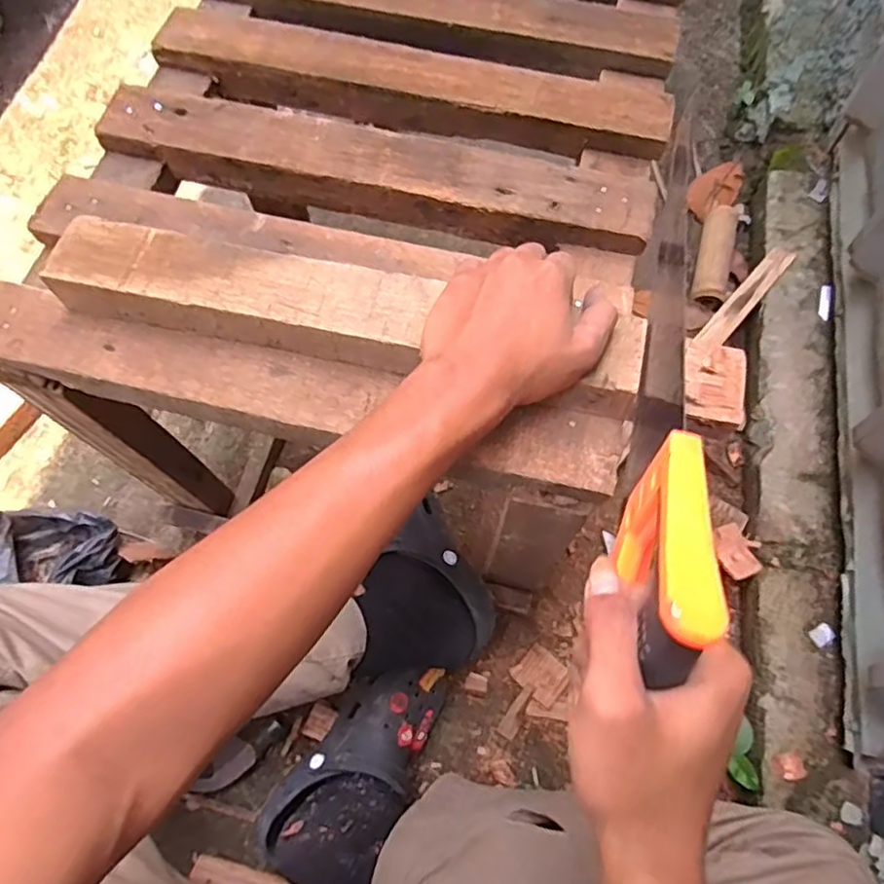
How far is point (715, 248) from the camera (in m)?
0.998
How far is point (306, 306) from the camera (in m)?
0.415
